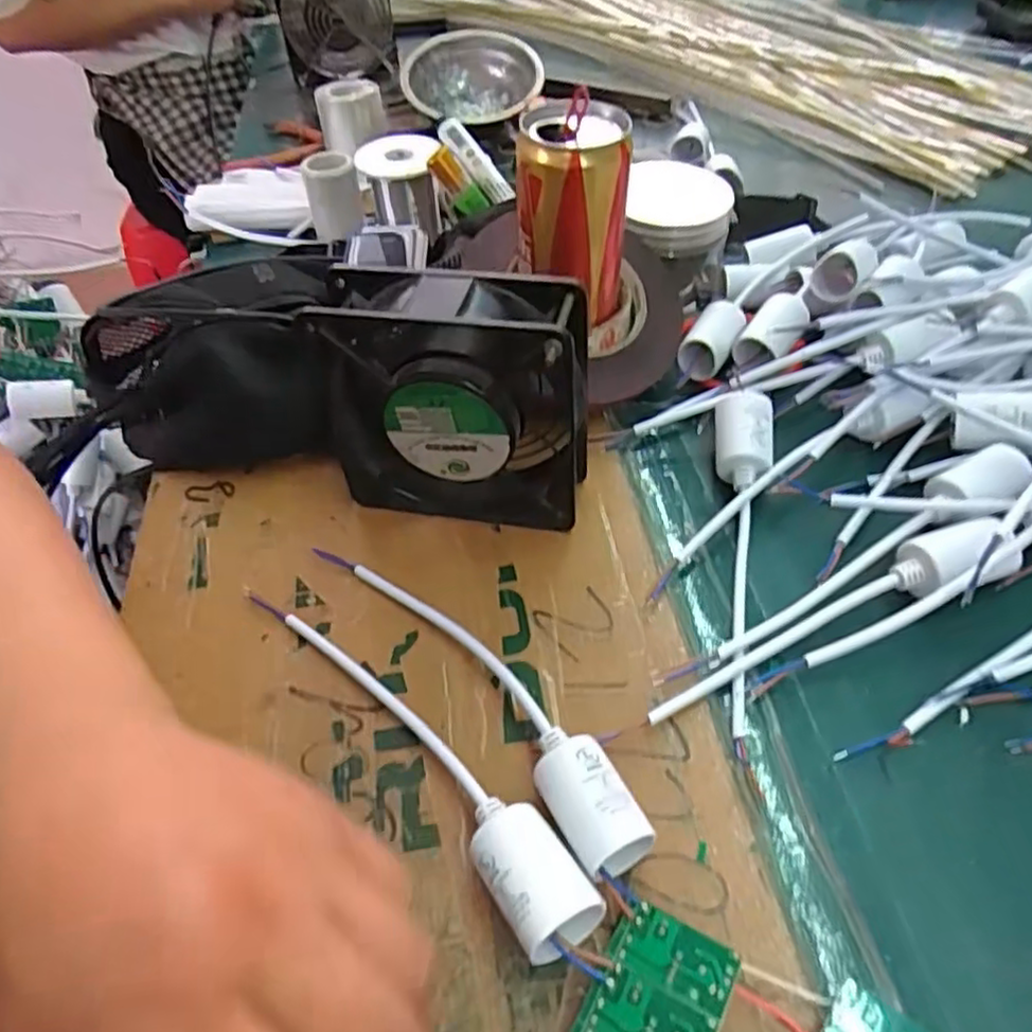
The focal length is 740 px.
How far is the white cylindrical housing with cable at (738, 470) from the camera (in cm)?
34.5
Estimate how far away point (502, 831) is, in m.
0.278
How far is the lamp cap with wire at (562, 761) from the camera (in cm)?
31.2
